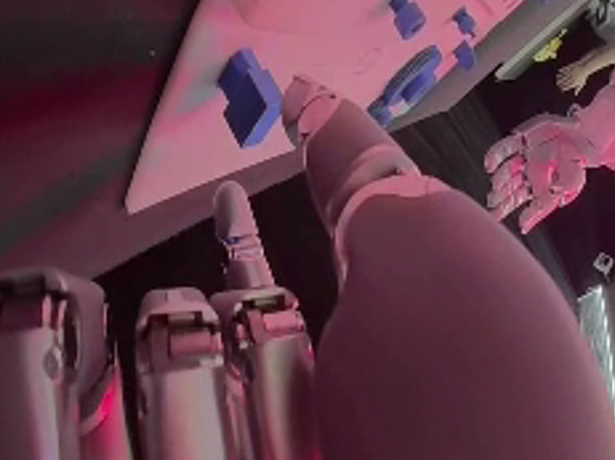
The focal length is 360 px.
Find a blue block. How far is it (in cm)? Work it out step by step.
Location: (254, 97)
Edges: (228, 107), (276, 83)
Apparent size = √((276 − 228)² + (107 − 83)²) = 54 px
Real size ≈ 2.0 cm
Distance = focal length × real size / apparent size = 360 × 2.0 / 54 = 13.3 cm
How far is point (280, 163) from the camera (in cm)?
30.2
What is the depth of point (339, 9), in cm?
12.2
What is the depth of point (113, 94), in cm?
10.7
